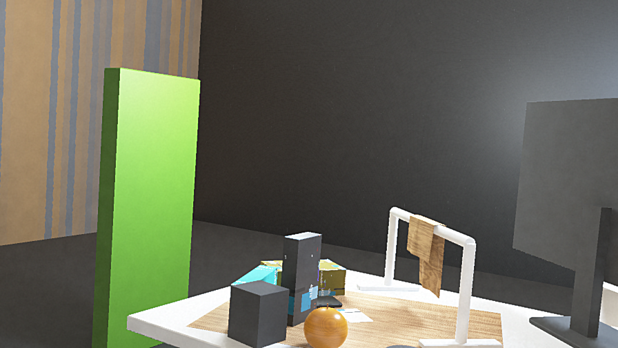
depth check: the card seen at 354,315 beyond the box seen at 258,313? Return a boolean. true
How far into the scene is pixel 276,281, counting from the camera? 132 centimetres
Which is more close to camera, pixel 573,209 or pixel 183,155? pixel 573,209
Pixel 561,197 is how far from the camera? 136 centimetres
